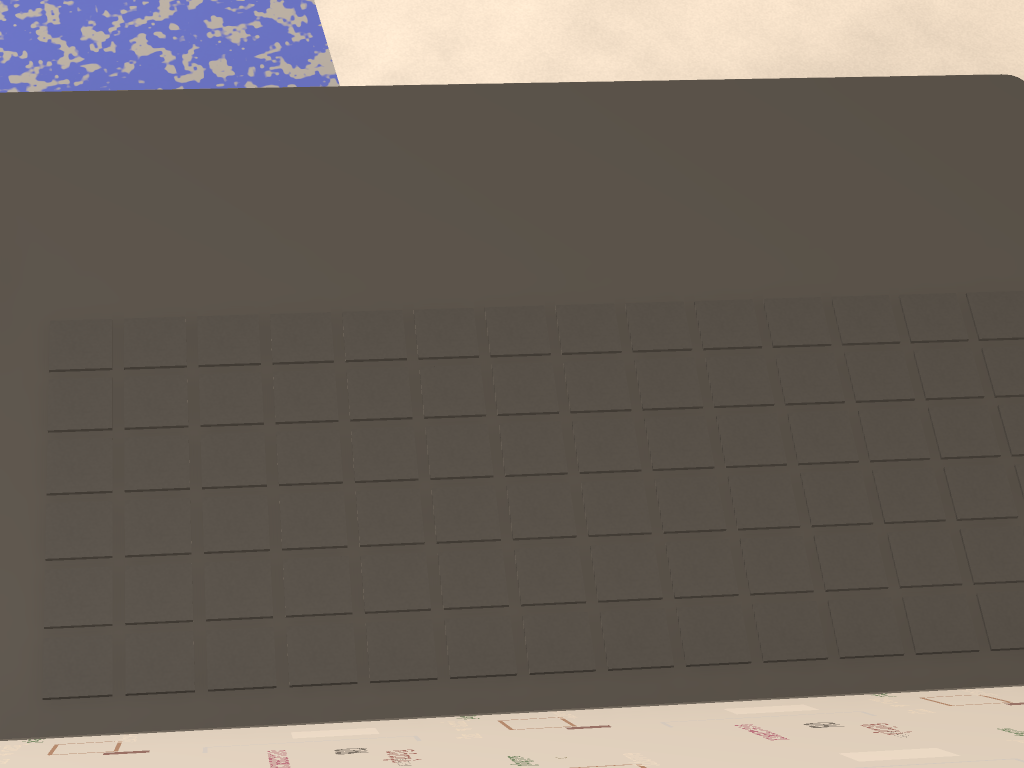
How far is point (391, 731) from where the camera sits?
1.626ft

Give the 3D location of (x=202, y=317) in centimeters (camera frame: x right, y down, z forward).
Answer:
(-8.1, -1.7, 59.7)

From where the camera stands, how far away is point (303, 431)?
578mm

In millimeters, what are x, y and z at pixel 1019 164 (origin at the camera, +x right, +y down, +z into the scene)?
(146, -63, 655)

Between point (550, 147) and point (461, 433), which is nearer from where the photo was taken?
point (461, 433)

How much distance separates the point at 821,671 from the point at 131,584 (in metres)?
0.168

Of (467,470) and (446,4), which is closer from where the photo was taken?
(467,470)

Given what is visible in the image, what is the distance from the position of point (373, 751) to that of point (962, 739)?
116mm

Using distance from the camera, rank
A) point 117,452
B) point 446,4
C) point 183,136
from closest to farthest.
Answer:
1. point 117,452
2. point 183,136
3. point 446,4

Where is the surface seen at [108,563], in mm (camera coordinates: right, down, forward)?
(-98, 43, 551)

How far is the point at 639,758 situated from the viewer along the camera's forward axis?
1.392 ft

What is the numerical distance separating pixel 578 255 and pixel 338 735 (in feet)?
0.588

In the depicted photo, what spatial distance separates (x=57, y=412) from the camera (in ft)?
1.886

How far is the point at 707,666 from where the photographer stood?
0.548 meters

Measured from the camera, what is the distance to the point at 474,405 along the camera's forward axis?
587mm

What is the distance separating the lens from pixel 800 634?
1.817ft

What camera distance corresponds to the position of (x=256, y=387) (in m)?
0.585

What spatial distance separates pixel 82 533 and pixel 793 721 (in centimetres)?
18.3

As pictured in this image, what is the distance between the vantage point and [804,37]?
2.288 ft

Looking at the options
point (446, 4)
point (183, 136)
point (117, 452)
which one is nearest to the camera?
point (117, 452)

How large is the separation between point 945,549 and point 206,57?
0.261 metres

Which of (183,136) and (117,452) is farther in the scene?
(183,136)

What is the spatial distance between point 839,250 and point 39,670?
24.7cm
